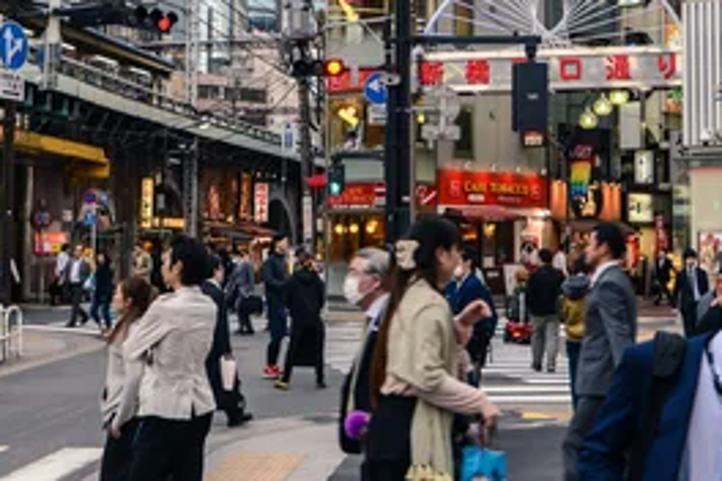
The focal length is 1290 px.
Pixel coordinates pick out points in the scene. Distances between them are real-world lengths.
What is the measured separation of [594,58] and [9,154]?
18.0 m

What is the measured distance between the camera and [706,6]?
111 feet

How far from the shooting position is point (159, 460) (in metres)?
6.97

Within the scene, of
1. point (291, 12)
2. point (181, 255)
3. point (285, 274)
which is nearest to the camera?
point (181, 255)

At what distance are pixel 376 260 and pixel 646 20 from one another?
46.6 meters

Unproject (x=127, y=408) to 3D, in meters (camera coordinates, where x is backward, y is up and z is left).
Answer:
(-7.30, -0.91, 1.25)

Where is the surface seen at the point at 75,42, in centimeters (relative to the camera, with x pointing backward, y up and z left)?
(-5239, 777, 1103)

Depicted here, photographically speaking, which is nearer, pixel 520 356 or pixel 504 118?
pixel 520 356

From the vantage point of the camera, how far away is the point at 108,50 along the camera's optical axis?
55962 millimetres

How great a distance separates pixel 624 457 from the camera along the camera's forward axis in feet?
10.3

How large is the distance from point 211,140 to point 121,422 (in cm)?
4827

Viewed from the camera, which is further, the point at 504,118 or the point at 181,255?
the point at 504,118

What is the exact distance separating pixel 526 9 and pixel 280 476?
37565 mm

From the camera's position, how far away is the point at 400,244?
5.33 m

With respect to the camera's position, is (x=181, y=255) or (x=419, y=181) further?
(x=419, y=181)

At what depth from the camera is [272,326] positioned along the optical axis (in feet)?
61.6

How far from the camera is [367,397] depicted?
19.7 ft

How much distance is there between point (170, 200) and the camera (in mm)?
57604

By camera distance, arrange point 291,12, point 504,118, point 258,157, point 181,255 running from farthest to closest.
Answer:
point 258,157
point 504,118
point 291,12
point 181,255

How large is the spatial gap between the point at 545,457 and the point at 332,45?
38013mm

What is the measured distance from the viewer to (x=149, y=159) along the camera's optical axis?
55.9 m

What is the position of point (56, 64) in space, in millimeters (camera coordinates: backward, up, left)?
(-34921, 4602, 7825)

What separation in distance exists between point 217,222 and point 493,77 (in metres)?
29.0
